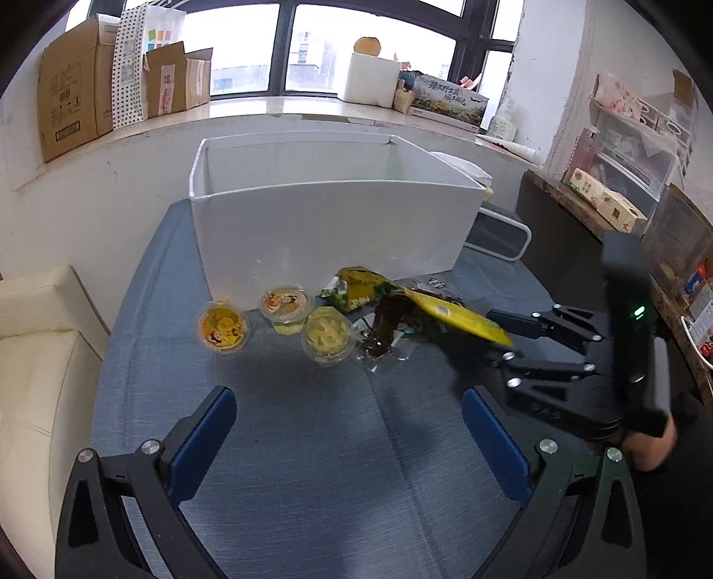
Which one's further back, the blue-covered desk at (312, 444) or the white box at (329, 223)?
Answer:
white box
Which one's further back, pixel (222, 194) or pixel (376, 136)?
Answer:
pixel (376, 136)
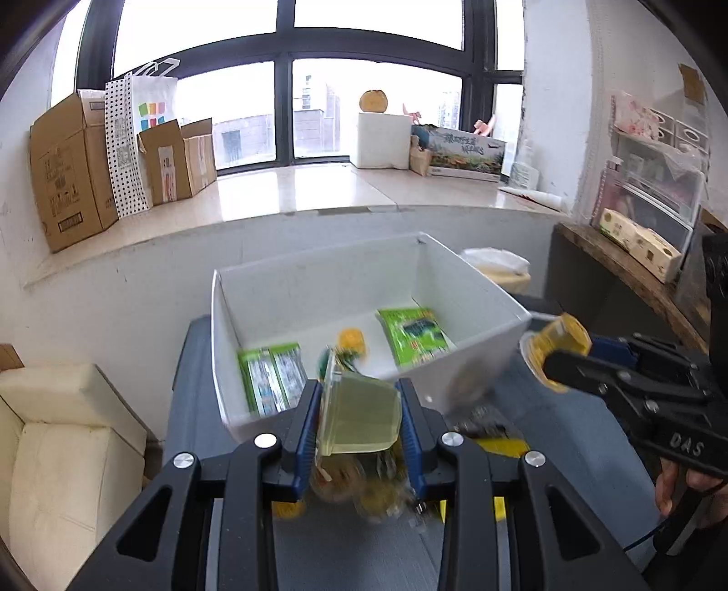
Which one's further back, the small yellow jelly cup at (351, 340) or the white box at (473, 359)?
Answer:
small yellow jelly cup
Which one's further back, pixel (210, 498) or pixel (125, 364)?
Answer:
pixel (125, 364)
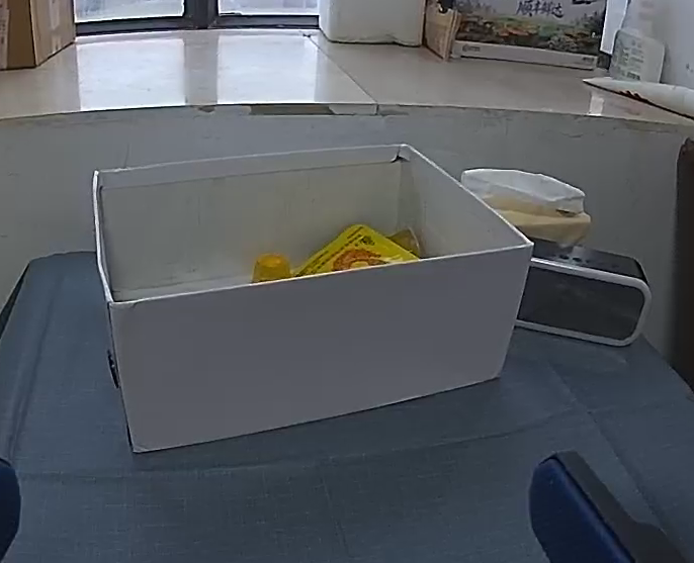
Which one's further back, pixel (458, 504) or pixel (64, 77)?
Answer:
pixel (64, 77)
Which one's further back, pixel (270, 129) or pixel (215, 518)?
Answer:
pixel (270, 129)
